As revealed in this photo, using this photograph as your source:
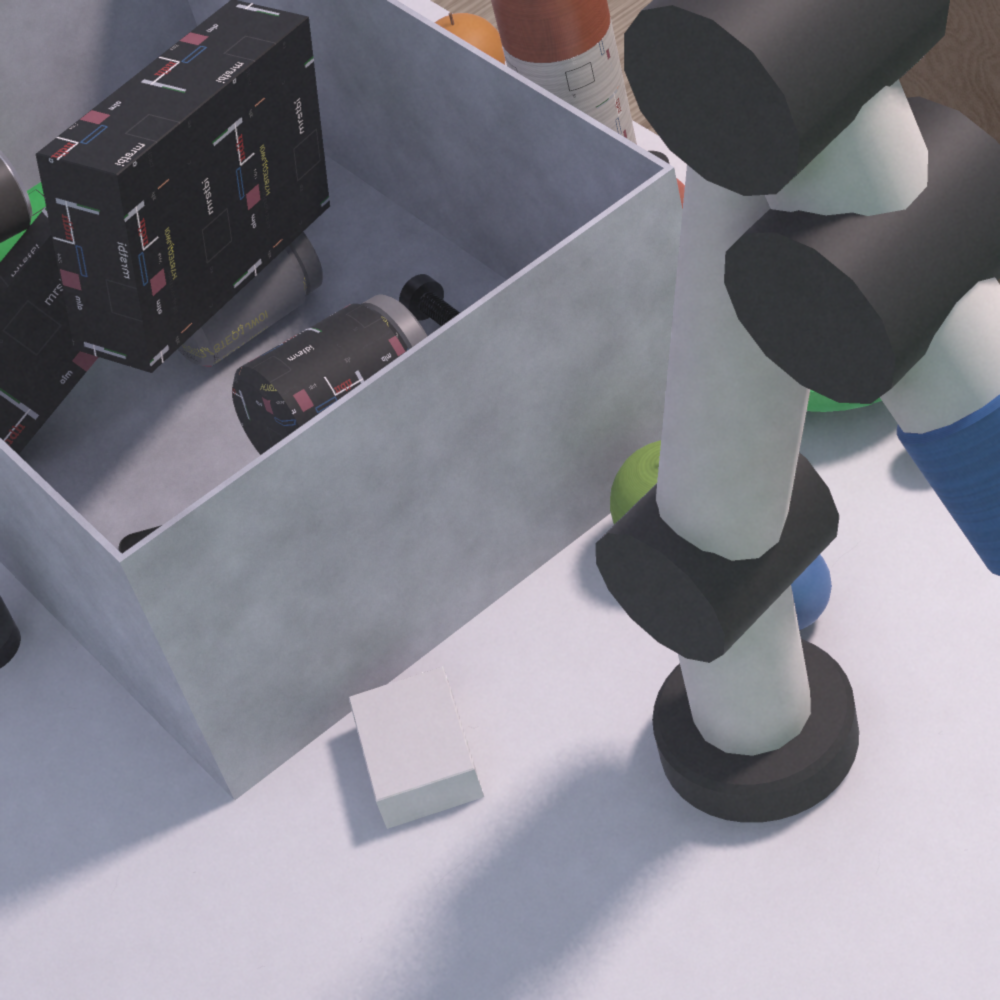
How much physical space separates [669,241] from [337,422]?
24.4cm

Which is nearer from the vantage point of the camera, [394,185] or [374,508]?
[374,508]

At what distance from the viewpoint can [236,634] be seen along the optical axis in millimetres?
1382

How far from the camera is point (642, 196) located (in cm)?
141.6

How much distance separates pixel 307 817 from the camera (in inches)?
56.47

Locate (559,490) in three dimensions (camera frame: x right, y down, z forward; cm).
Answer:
(3.7, -0.6, 150.4)

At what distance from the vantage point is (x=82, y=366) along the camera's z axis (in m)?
1.661

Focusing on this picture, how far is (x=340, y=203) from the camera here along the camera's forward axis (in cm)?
180.8

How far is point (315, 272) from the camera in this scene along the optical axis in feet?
5.592

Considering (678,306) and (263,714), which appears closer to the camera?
(678,306)

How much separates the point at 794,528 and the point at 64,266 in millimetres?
537

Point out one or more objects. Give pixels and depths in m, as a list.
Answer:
- box (415, 747): 1.416 m

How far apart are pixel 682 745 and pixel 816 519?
0.597 ft

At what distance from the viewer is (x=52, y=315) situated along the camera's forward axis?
5.373ft

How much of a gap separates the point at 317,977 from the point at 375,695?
17.7 cm

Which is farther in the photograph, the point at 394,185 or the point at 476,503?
the point at 394,185

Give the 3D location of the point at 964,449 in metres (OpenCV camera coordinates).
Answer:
(0.190, -0.021, 0.998)

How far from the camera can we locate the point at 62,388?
1.661 metres
